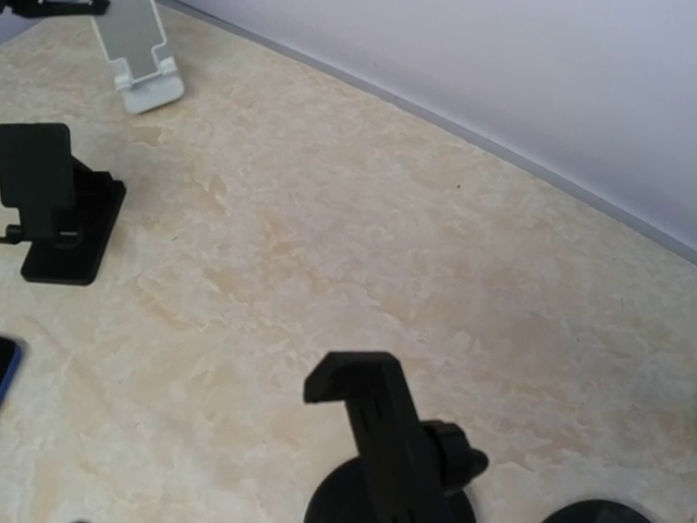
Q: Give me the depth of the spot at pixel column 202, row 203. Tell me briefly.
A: About 49.9 cm.
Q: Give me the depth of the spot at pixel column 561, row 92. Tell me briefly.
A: About 48.8 cm.
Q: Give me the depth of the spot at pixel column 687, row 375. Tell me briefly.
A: About 40.5 cm.
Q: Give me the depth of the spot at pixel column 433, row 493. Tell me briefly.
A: About 15.1 cm.
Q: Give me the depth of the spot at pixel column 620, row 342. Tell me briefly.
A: About 42.3 cm.
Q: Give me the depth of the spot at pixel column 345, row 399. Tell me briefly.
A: About 17.8 cm.
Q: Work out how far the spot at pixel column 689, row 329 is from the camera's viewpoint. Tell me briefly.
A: 43.0 cm or so.
